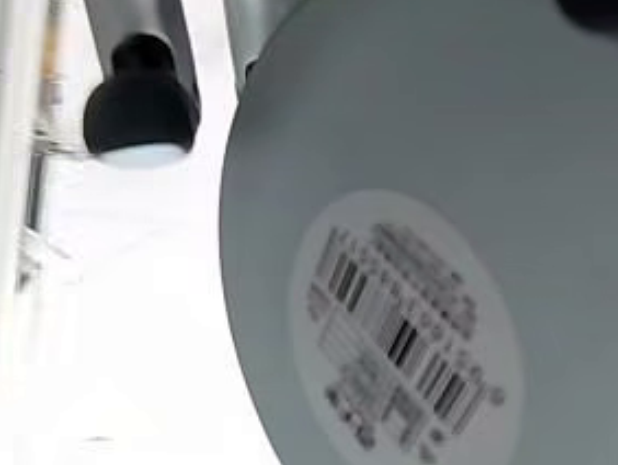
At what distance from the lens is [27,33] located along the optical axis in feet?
3.547

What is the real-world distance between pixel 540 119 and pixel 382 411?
53 millimetres

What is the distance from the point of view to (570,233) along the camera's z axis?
0.070 m

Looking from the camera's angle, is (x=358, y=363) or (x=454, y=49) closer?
(x=454, y=49)

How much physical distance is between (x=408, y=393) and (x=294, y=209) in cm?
3.4

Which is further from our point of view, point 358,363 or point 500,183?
point 358,363

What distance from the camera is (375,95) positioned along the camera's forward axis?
0.293 ft

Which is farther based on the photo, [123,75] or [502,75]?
[123,75]

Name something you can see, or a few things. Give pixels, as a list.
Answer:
- barcode sticker (404, 343)

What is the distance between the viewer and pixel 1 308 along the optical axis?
1.149 meters

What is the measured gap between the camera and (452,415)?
0.090m

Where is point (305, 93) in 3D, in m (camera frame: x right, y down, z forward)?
(0.000, -0.021, 0.102)

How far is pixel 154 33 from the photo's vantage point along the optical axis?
0.121 m

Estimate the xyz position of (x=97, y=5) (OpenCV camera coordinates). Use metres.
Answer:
(-0.035, -0.038, 0.117)

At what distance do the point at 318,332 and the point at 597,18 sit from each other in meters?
0.068

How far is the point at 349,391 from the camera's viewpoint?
0.355 ft

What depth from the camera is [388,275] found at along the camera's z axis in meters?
0.095
